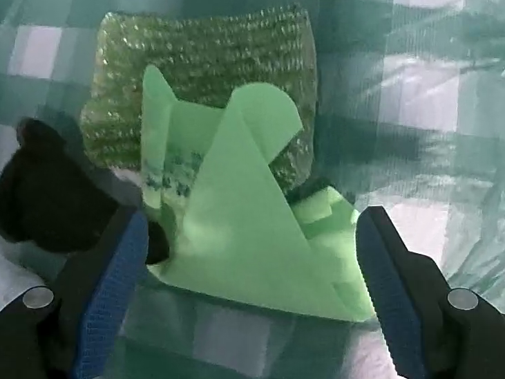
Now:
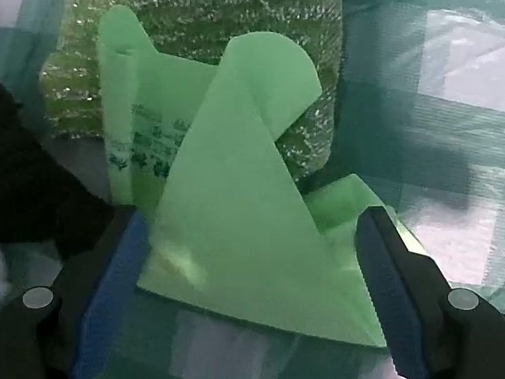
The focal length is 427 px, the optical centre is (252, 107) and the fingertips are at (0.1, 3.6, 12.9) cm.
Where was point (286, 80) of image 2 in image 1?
[275, 118]
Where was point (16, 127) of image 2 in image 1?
[63, 161]
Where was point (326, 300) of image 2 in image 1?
[315, 286]
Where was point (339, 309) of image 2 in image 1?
[326, 293]
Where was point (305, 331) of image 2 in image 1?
[300, 311]
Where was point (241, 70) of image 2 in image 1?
[241, 112]
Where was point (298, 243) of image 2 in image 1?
[288, 241]
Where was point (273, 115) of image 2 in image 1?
[266, 145]
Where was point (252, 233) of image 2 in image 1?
[255, 231]
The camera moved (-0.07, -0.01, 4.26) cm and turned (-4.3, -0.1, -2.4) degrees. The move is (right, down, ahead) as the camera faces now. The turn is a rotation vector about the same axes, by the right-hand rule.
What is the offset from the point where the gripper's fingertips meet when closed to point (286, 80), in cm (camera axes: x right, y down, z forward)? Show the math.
In image 1: (275, 118)
Lens distortion: small
Corrected for the turn = (275, 118) rotated by (4.3, 0.1, 2.4) degrees = (276, 87)
Shift in x = 276 - 286 = -10 px
Pixels from centre = 276 - 252 = 24 px
Depth = (focal length * move right - pixels from centre * move ahead) / shift = (427 * (-0.07) - 24 * 4.26) / (-10) = (-29.89 - 102.24) / (-10) = -132.13 / (-10) = 13.2 cm
Right of the camera = (x - centre x) * depth / focal length = (286 - 252) * 13.2 / 427 = 1.1 cm
Down from the camera = (y - centre y) * depth / focal length = (80 - 107) * 13.2 / 427 = -0.8 cm
Offset = (right, down, depth) - fingertips = (1.1, -0.8, 13.2) - (0.1, 3.6, 12.9) = (1.0, -4.4, 0.3) cm
Is that point where the fingertips would close? no
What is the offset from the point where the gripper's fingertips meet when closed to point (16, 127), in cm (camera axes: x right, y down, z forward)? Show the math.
In image 1: (63, 161)
Lens distortion: too large to triangulate
Depth ~ 13.3 cm
Right of the camera ~ -8.3 cm
Down from the camera ~ 0.7 cm
Offset = (right, down, depth) - fingertips = (-8.3, 0.7, 13.3) - (0.1, 3.6, 12.9) = (-8.4, -2.9, 0.4) cm
Is that point where the fingertips would close? no
